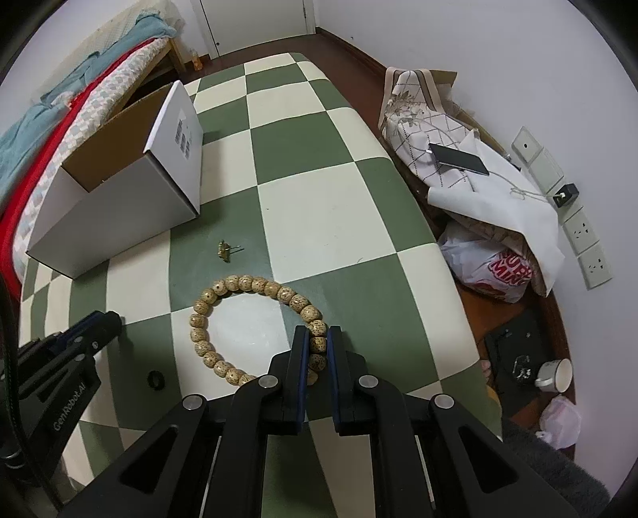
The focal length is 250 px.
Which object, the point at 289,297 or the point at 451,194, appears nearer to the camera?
the point at 289,297

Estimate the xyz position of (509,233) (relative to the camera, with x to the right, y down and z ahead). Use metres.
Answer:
(0.378, -0.074, 0.373)

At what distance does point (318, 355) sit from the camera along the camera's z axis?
0.121m

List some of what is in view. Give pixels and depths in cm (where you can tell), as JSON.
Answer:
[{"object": "wooden bracelet", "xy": [239, 287]}, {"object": "small earring", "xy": [224, 249], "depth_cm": 14.8}]

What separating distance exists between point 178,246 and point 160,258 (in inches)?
0.73

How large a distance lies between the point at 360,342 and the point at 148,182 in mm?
158

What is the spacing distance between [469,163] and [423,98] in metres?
0.247

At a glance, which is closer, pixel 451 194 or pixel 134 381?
pixel 134 381

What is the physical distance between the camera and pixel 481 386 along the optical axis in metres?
0.111

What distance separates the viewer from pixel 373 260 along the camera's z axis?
14.4cm

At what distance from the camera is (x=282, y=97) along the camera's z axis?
218 mm

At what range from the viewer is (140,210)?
13.5 centimetres

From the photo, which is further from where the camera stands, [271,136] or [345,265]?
[271,136]

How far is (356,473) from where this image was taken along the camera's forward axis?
0.328 feet

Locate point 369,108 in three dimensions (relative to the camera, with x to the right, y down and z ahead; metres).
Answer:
(0.224, -0.698, 0.871)

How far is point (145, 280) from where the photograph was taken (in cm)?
15.2

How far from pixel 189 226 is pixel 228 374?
111 millimetres

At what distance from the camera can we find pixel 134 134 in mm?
168
